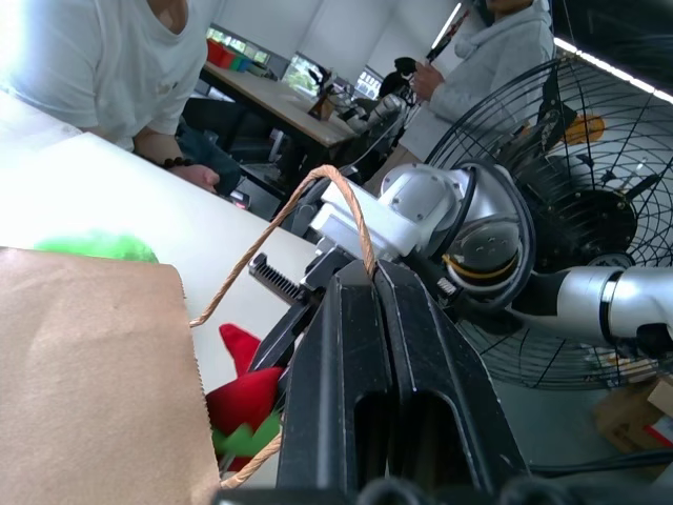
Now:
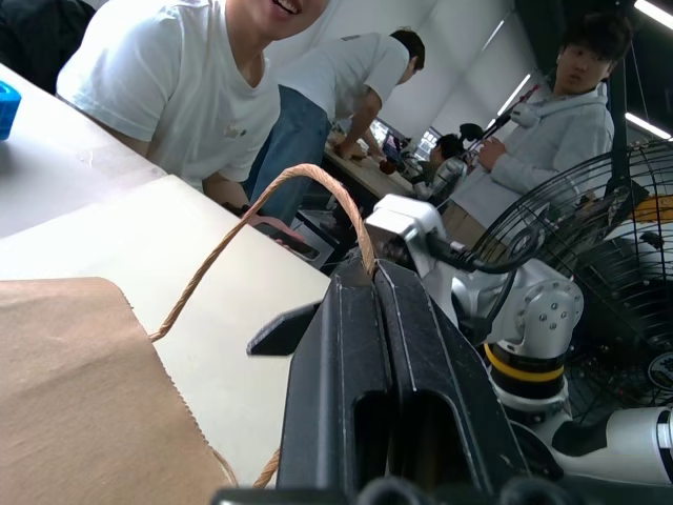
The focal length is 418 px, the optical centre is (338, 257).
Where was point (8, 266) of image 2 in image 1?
out of view
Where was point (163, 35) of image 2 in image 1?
out of view
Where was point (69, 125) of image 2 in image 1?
out of view
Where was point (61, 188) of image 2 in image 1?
out of view
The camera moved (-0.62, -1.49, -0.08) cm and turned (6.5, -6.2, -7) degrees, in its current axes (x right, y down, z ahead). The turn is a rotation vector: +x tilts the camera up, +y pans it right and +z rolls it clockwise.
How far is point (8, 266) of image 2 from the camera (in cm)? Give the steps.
Match in image 1: out of view, so can't triangulate
Depth ≈ 30.0 cm
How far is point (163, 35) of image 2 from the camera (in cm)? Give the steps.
Match in image 1: out of view, so can't triangulate
Depth ≈ 67.1 cm
